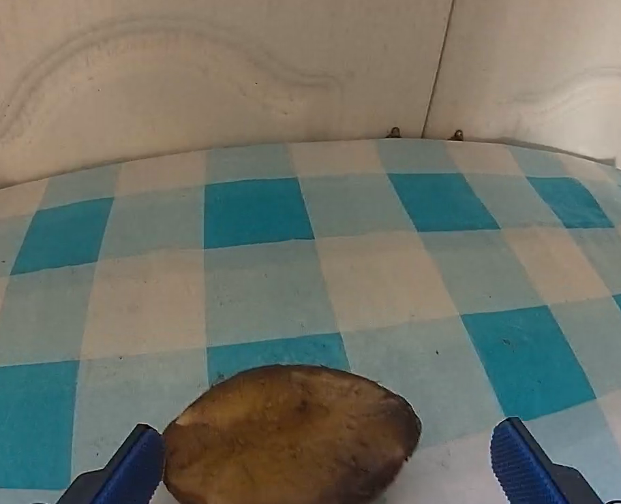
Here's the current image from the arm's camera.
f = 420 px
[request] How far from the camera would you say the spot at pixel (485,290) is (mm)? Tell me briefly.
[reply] I'd say 194 mm.
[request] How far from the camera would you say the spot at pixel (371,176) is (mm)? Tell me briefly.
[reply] I'd say 257 mm.
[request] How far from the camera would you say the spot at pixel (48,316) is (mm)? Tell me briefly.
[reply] I'd say 169 mm.
